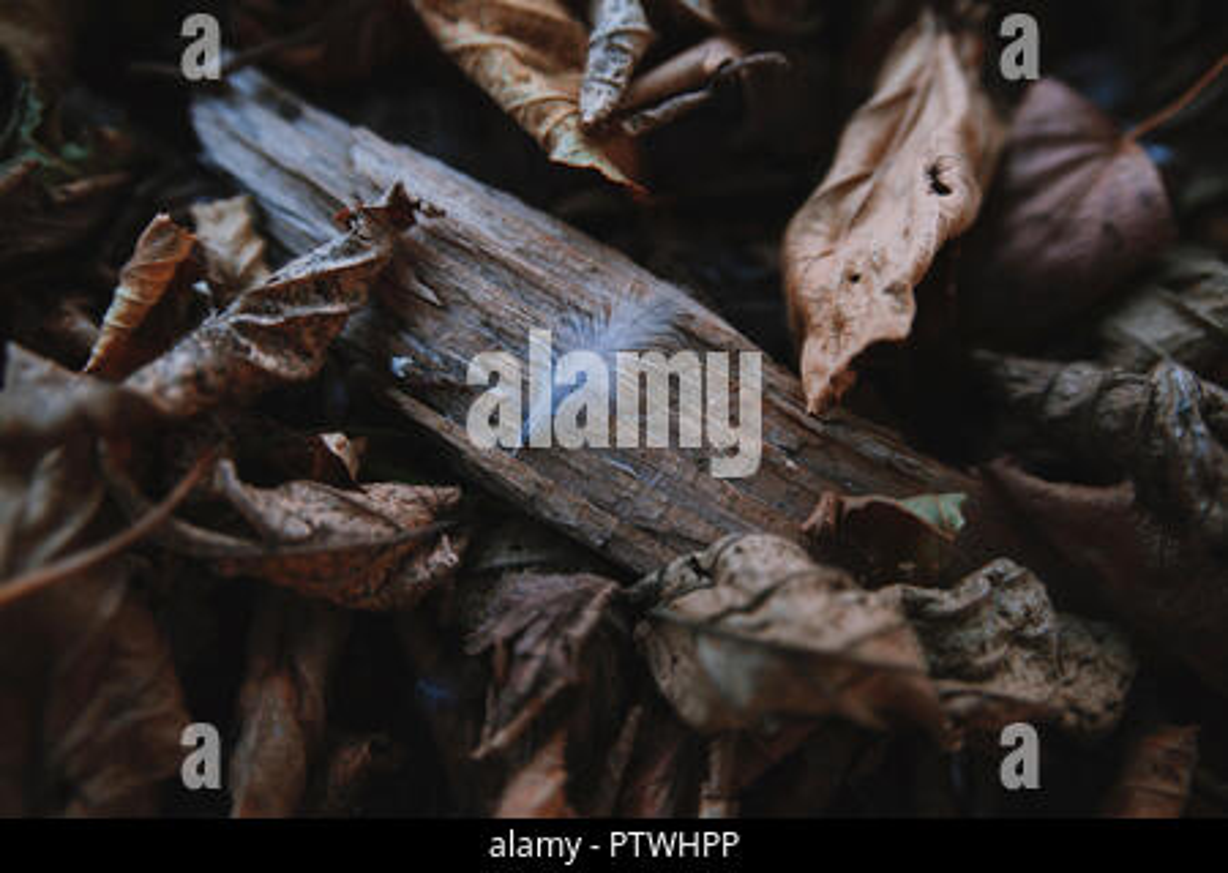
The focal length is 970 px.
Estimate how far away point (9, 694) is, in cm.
16.9
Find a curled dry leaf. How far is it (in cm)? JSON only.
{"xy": [888, 203], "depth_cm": 21.9}
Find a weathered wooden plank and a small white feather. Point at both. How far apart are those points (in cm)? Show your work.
Weathered wooden plank: at (500, 312), depth ≈ 21.2 cm
Small white feather: at (607, 342), depth ≈ 20.8 cm
Difference across the image ≈ 2.4 cm
Depth difference = 21.2 − 20.8 = 0.4 cm
Distance = √(difference across the image² + depth difference²) = √(2.4² + 0.4²) = 2.4 cm
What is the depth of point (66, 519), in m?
0.17
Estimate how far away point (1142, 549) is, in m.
0.20
